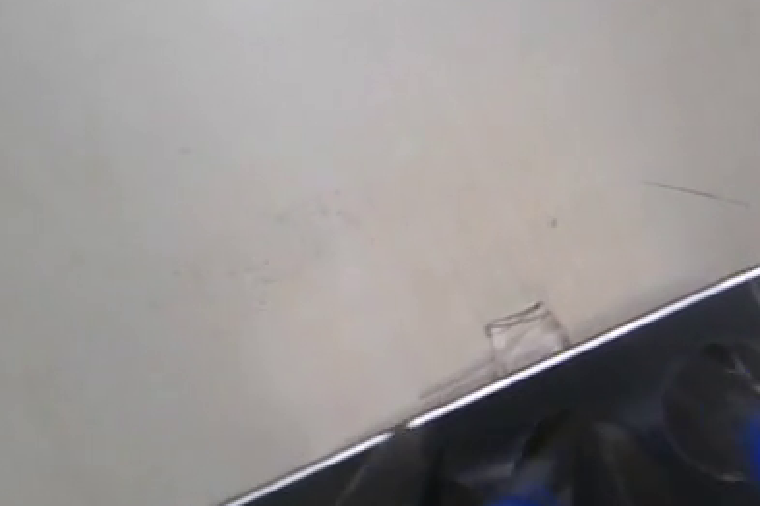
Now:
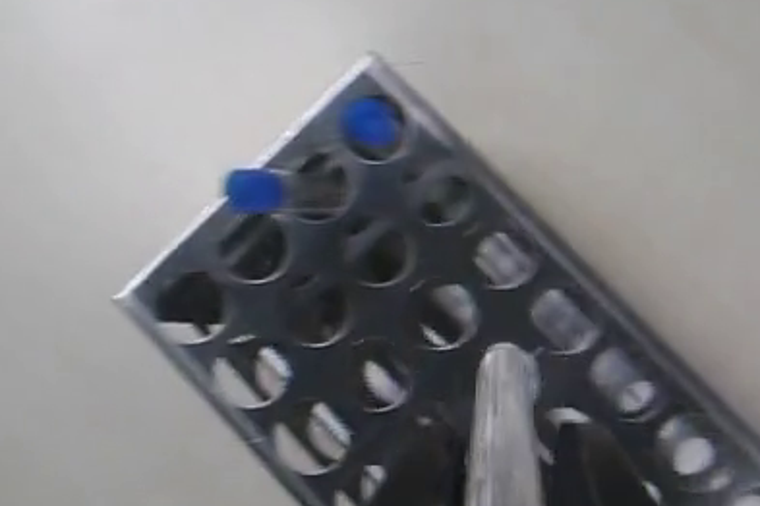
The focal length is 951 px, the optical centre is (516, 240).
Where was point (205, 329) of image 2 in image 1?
out of view
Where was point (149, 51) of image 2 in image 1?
[294, 36]
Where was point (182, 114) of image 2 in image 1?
[311, 148]
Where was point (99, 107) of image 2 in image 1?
[194, 94]
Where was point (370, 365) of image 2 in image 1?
out of view
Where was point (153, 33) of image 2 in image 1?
[308, 12]
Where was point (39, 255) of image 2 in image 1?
[35, 285]
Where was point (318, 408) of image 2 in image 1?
out of view
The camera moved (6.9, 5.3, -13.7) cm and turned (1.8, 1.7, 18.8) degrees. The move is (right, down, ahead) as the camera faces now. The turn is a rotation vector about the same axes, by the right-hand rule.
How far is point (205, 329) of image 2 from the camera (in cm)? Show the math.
Match in image 1: out of view, so can't triangulate
Estimated depth: about 28.0 cm
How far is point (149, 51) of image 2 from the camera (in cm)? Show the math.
Match in image 1: (294, 36)
Lens distortion: small
With the camera's turn undone = (294, 36) rotated by (-1.8, -1.7, -18.8) degrees = (216, 152)
Disparity in y = 152 - 51 = 101 px
Pixels from centre = 152 - 240 = -88 px
Depth = (focal length * move down - pixels from centre * move ahead) / disparity = (951 * 5.3 - (-88) * (-13.7)) / 101 = (5040.3 - 1205.6) / 101 = 3834.7 / 101 = 38.0 cm
